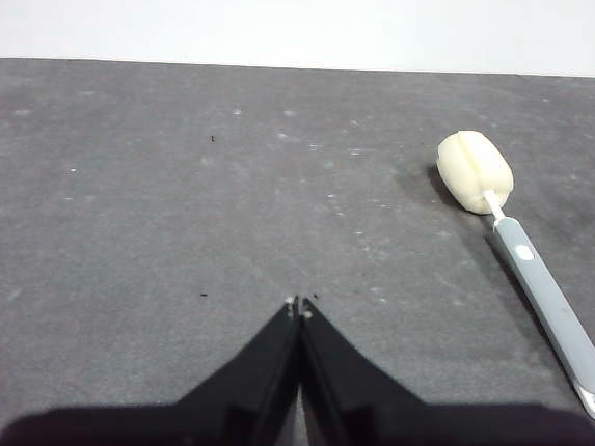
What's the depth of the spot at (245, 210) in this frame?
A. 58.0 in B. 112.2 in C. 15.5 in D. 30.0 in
C
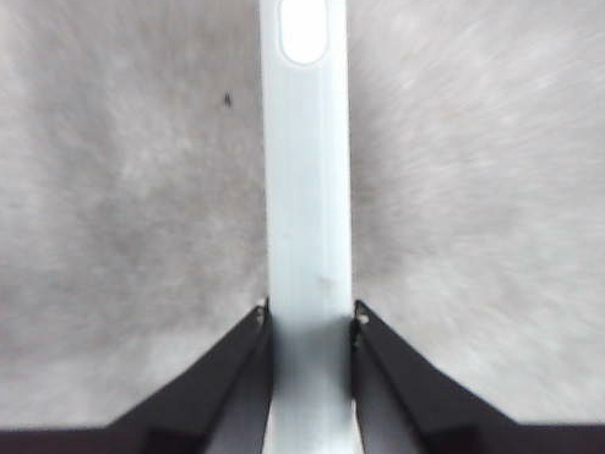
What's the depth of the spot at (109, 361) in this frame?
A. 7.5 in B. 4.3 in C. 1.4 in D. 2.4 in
A
